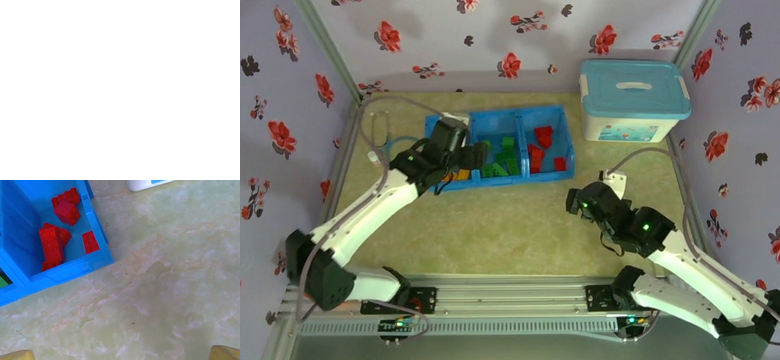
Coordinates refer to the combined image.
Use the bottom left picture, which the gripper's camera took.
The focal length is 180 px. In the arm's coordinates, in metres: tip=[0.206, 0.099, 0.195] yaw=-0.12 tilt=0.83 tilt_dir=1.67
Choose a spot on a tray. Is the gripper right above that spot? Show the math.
Tray: pixel (67, 267)
Going straight down, the gripper lands at: (151, 355)
Gap right in the picture ≈ -0.117 m
Gap up in the picture ≈ 0.136 m
Picture right, in the arm's axes = (cos(yaw), sin(yaw)) = (cos(-0.12), sin(-0.12)) = (0.993, -0.120)
Picture up, in the arm's axes = (-sin(yaw), cos(yaw)) = (0.120, 0.993)
Move = gap right × picture right + gap up × picture up = -0.117 × (0.993, -0.120) + 0.136 × (0.120, 0.993) = (-0.100, 0.149) m
Target = tip + move = (0.206, 0.099) + (-0.100, 0.149) = (0.106, 0.248) m
Distance to move = √((-0.100)² + 0.149²) = 0.179 m
Lined up (within 0.02 m)? 0.179 ≥ 0.02, so no
